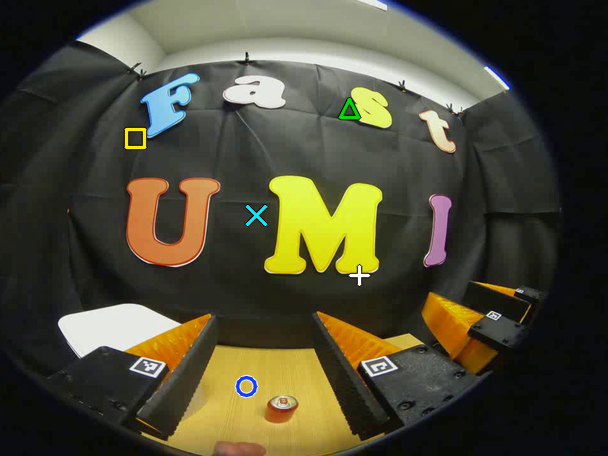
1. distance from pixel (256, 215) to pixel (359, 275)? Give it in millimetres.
370 mm
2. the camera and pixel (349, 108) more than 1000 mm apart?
no
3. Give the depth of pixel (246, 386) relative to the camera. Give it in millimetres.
361 mm
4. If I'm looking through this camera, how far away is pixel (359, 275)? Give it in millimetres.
597 mm
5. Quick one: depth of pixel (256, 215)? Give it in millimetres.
549 mm
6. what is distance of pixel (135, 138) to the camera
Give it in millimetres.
487 mm
